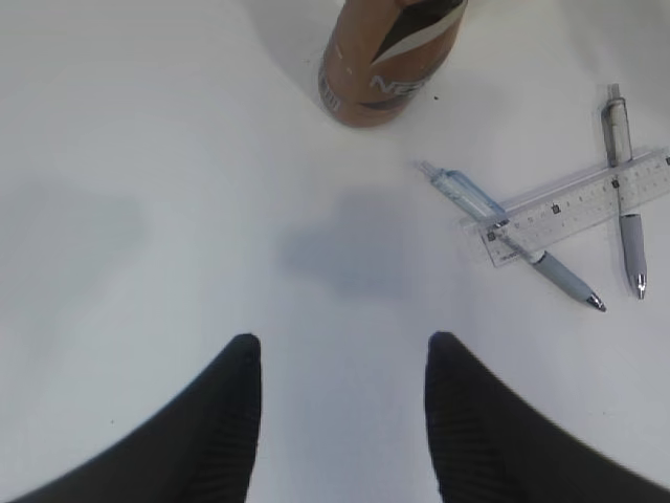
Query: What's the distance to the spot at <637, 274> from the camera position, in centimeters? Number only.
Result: 34.1
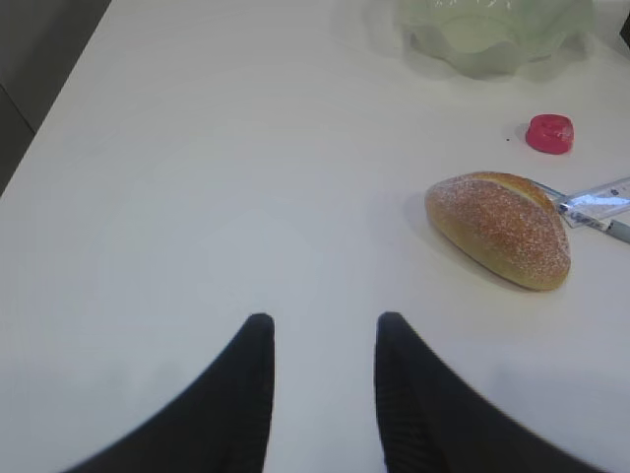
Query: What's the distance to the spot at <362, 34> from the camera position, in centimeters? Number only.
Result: 58.7
